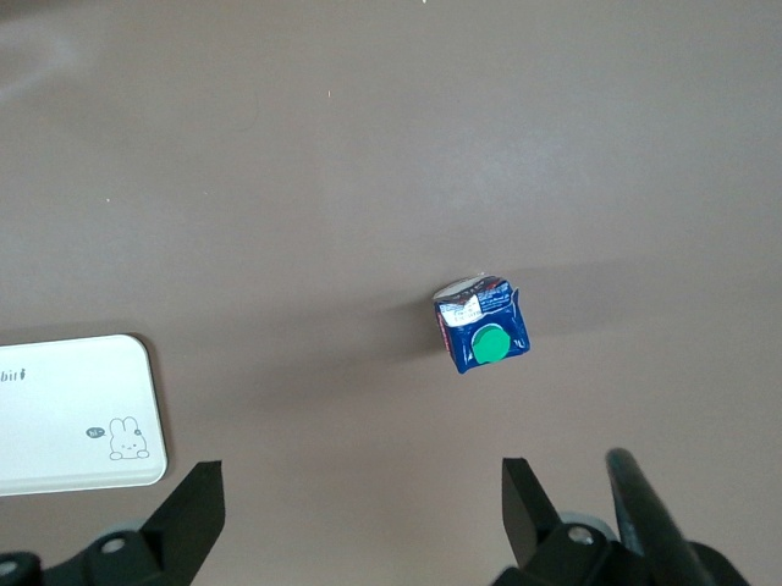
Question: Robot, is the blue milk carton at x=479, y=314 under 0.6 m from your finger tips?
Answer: Yes

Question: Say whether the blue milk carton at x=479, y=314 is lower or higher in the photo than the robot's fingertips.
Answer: Higher

